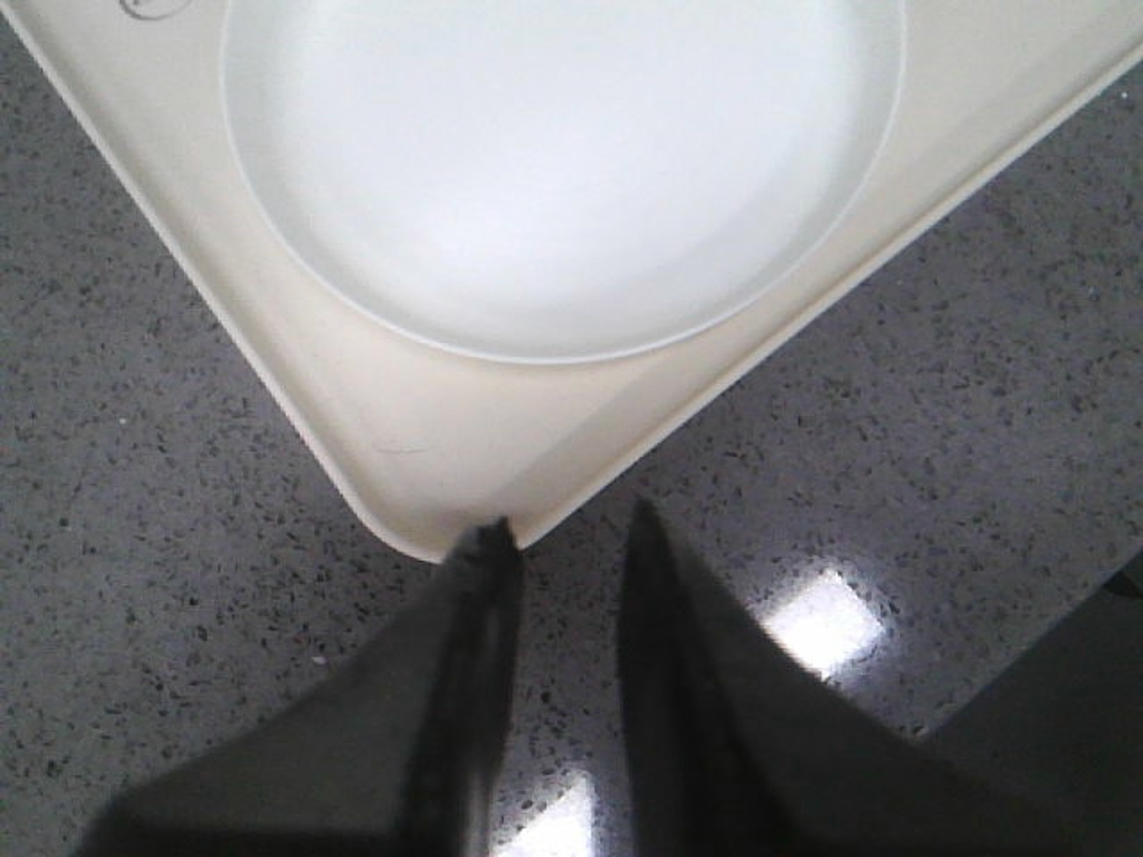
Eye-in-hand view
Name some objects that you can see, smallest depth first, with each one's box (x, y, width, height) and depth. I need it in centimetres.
- beige tray: [0, 0, 1143, 559], 23.7 cm
- white plate: [223, 0, 681, 362], 25.1 cm

